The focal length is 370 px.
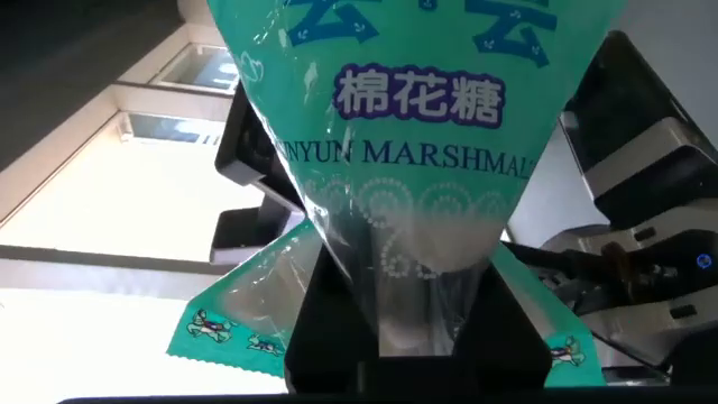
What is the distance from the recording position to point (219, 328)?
0.328 feet

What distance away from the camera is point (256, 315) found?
0.324ft

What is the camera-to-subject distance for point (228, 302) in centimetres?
10.0

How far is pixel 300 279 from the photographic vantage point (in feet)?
0.32

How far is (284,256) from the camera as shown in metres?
0.10

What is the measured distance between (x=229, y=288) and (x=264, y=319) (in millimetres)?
13

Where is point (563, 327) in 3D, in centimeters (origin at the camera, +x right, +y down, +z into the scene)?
(5.4, 3.2, 9.6)

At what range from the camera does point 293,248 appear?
0.339ft

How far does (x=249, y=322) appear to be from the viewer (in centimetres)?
9.9

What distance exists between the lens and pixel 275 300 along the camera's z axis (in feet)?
0.32

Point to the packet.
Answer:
(415, 134)

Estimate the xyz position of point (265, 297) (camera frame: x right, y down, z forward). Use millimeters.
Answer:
(-25, 25, 98)
